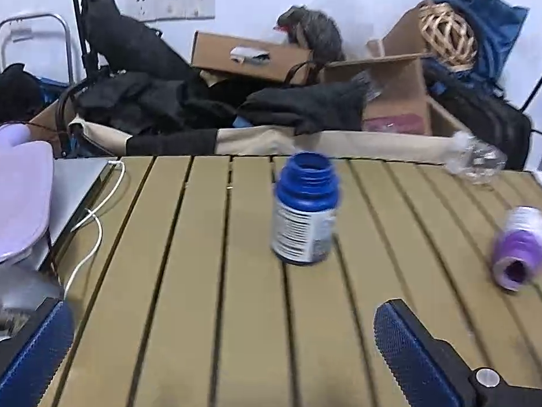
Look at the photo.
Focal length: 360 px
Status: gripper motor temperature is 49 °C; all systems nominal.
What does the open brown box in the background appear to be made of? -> The open brown box appears to be made of cardboard.
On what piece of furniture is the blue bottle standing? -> Table
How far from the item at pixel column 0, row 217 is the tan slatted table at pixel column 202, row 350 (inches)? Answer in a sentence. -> The item at pixel column 0, row 217 lies at a distance from the tan slatted table at pixel column 202, row 350 of about 9.2 inches.
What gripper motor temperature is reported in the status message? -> 49 °C
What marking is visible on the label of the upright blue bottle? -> Rows of small printed text
